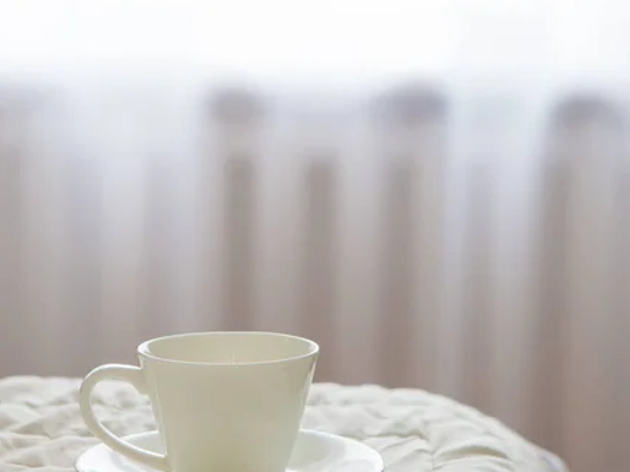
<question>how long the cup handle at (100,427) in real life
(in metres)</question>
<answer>0.059 m</answer>
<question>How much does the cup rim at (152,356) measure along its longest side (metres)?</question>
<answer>0.089 m</answer>
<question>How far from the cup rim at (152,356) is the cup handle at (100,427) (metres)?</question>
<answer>0.052 m</answer>
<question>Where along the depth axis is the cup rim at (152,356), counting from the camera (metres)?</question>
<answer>0.804 m</answer>
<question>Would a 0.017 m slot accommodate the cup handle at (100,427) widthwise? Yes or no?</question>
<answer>No</answer>
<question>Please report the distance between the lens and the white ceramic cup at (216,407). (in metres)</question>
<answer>0.785 m</answer>
